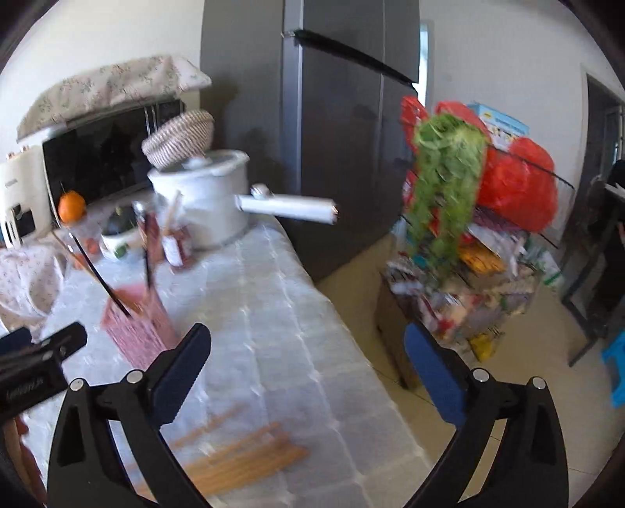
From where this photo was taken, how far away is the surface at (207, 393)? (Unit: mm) 245
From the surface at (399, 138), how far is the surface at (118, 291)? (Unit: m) 1.105
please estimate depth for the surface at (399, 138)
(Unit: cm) 91.9
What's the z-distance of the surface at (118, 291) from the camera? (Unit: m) 0.249
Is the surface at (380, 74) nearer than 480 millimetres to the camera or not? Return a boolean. False
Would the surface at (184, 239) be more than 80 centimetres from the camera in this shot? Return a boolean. False
